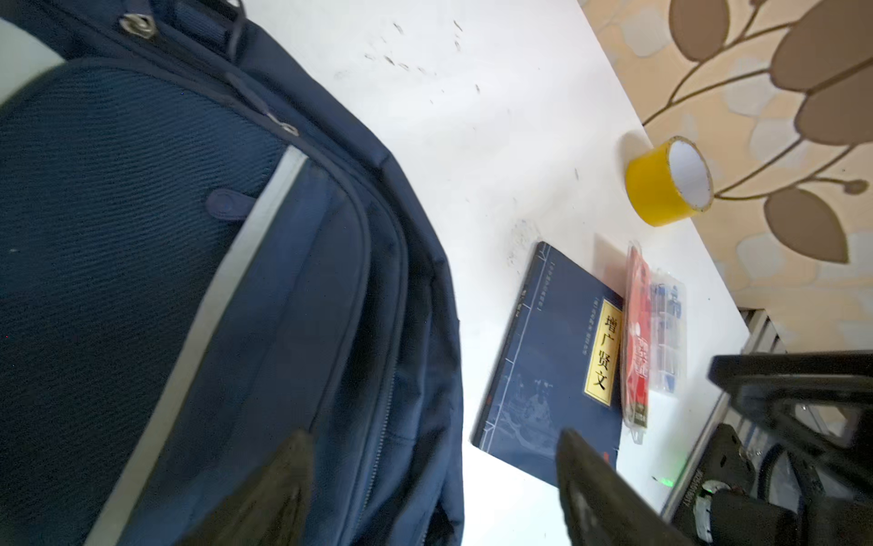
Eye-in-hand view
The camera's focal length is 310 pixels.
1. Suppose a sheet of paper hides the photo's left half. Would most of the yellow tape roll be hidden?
No
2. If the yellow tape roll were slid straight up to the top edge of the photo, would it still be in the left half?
No
